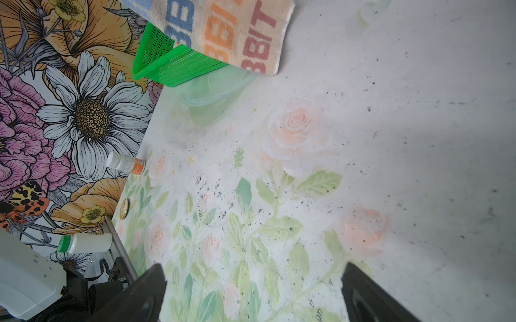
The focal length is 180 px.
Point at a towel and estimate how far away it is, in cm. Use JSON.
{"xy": [235, 30], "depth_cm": 27.8}
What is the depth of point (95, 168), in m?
0.567
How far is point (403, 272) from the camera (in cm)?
15.5
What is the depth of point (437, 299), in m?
0.140
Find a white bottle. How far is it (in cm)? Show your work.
Location: (95, 242)
Endpoints: (84, 233), (84, 252)
Size in pixels = 252 - 233 = 19 px
Actual size ≈ 5.0 cm
Depth = focal length × actual size / size in pixels = 180 × 5.0 / 19 = 47.4 cm
